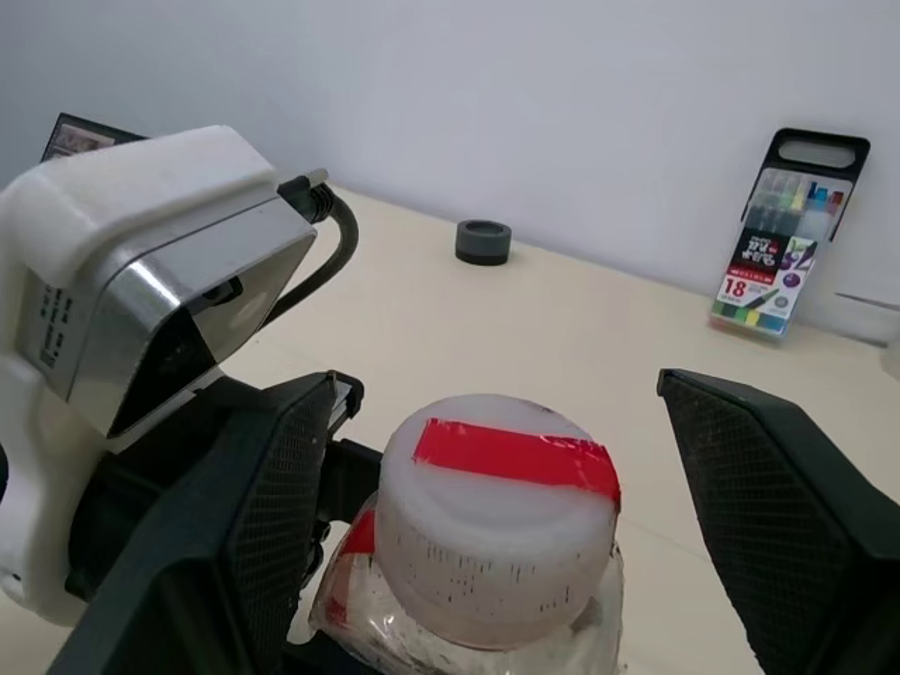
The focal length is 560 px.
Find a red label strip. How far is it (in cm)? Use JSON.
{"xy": [544, 460], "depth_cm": 9.2}
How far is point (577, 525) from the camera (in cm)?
9.0
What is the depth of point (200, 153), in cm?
10.5
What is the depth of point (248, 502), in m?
0.06
